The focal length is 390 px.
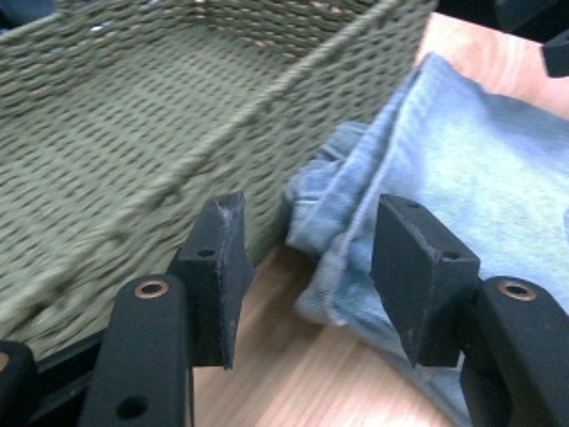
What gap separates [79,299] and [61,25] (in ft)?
0.971

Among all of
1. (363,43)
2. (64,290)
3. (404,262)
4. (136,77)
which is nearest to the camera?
(404,262)

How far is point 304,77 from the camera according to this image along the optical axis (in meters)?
0.175

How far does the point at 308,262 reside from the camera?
0.816ft

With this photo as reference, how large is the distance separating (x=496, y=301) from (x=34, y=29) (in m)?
0.371

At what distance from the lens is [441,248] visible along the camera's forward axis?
0.259 ft

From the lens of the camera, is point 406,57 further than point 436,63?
Yes

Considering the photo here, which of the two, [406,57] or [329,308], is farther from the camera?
[406,57]

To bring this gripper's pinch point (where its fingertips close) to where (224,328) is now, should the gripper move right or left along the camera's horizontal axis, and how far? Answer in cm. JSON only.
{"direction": "left", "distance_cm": 2.0}

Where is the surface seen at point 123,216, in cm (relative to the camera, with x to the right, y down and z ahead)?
(-5.1, 0.1, 12.1)

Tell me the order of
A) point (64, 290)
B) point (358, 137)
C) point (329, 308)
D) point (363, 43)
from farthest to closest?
1. point (358, 137)
2. point (363, 43)
3. point (329, 308)
4. point (64, 290)

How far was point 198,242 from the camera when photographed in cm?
8.3

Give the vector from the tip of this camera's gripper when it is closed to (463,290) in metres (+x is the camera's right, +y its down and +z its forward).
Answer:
(0.028, 0.008, -0.037)

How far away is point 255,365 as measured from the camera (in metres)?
0.208

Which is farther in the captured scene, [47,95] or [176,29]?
[176,29]

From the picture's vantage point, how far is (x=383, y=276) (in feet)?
0.327

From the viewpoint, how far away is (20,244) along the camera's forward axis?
0.822 feet

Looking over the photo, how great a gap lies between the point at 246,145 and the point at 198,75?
244 mm

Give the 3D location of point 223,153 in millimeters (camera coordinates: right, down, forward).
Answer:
(-24, -23, 150)

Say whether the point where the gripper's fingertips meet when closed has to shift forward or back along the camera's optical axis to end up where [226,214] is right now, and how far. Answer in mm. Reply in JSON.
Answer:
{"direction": "back", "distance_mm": 19}

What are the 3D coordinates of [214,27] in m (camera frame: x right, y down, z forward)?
(-0.078, -0.205, 0.423)

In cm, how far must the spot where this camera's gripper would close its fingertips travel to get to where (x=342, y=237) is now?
4.3

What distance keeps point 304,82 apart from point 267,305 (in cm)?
12.8

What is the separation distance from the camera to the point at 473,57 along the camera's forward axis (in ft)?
1.312

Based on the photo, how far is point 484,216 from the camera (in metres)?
0.191

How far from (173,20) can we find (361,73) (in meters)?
0.269

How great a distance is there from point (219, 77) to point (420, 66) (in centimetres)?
19.7
